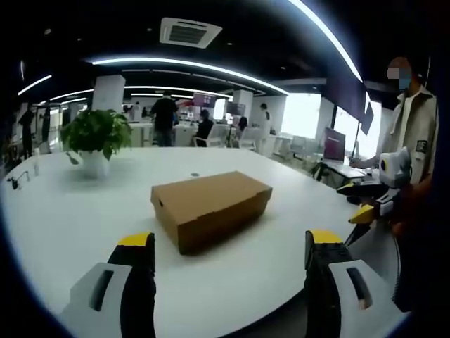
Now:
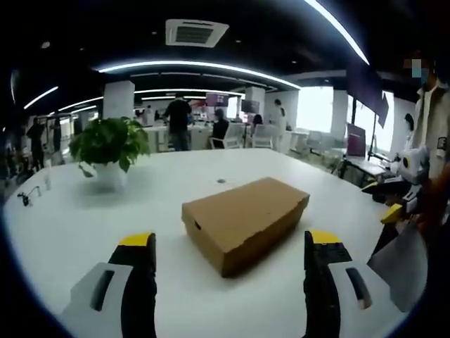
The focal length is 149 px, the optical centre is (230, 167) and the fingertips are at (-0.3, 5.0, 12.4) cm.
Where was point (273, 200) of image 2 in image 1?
[234, 189]
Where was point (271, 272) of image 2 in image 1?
[231, 254]
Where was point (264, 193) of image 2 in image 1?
[227, 184]
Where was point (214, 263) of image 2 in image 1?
[174, 240]
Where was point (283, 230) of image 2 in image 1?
[243, 217]
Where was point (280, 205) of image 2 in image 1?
[239, 194]
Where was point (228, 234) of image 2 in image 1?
[185, 212]
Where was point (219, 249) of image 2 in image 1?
[174, 223]
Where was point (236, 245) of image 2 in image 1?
[189, 220]
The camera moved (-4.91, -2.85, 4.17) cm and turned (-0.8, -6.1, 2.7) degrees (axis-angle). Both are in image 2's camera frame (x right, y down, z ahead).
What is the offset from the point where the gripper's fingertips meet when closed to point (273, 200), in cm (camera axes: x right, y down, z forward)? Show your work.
Match in image 1: (234, 189)
Lens distortion: too large to triangulate
Depth by eye: about 34.5 cm
Right of the camera: about 10.5 cm
Down from the camera: about 7.9 cm
Offset = (right, down, depth) - fingertips = (10.5, 7.9, 34.5) - (-0.3, 5.0, 12.4) = (10.8, 2.9, 22.1) cm
Would the fingertips close on that exact spot? no
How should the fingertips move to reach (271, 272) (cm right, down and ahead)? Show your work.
Match in image 1: (231, 254)
Lens distortion: too large to triangulate
Depth by eye: about 24.1 cm
Right of the camera: about 8.3 cm
Down from the camera: about 21.3 cm
Offset = (right, down, depth) - fingertips = (8.3, 21.3, 24.1) - (-0.3, 5.0, 12.4) = (8.6, 16.3, 11.7) cm
Would the fingertips close on that exact spot? no
